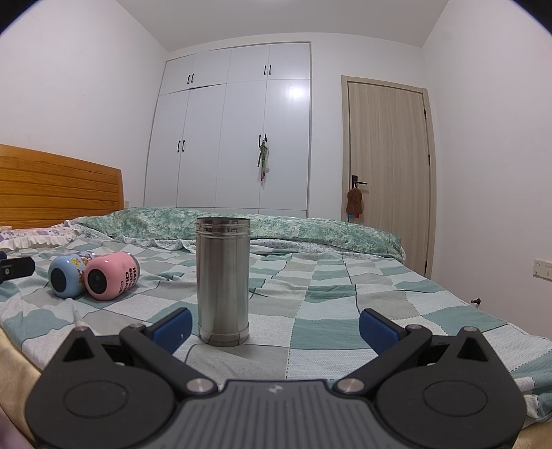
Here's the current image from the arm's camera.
As the crow flies, the spot at pixel 356,162 to the steel cup located at 223,282 is 7.2 feet.
The estimated depth of the steel cup located at 223,282 from the camera is 0.9 feet.
The spot at pixel 356,162 sits 7.1 feet from the camera.
